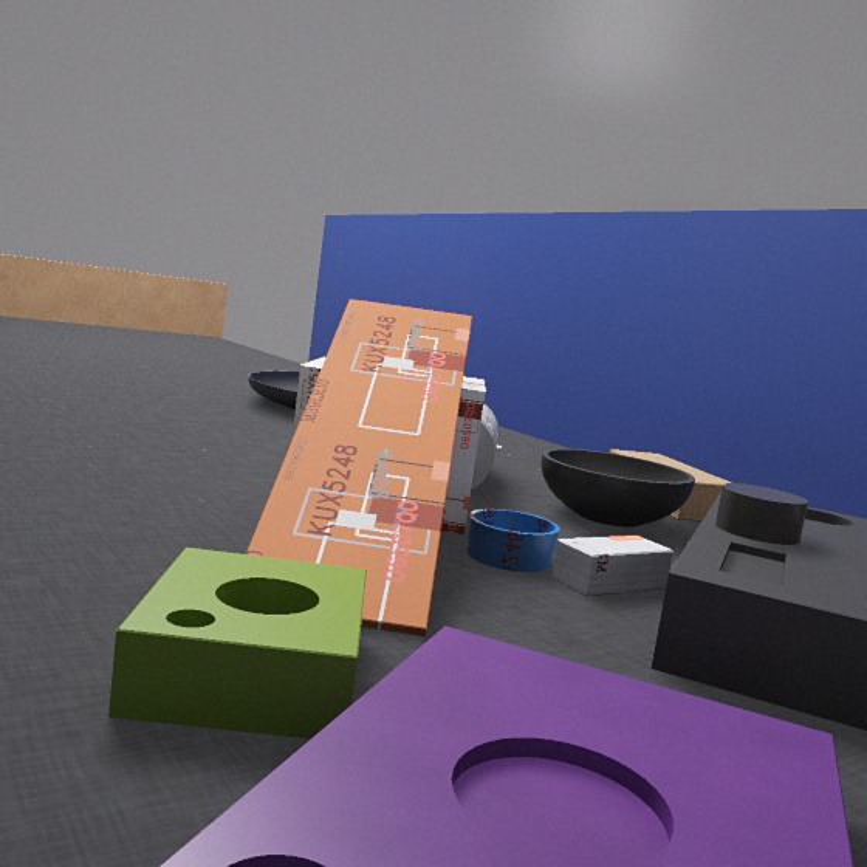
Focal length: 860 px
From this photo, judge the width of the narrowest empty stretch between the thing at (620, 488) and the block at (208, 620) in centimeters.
around 24.8 cm
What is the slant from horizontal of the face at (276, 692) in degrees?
around 90°
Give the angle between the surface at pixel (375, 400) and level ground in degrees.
around 27°
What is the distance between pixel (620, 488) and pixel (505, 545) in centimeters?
around 12.9 cm
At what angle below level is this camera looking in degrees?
around 9°
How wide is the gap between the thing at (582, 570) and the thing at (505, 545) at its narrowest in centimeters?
around 0.9 cm
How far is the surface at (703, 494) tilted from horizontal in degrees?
around 90°
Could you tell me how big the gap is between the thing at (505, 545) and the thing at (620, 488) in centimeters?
around 7.8 cm
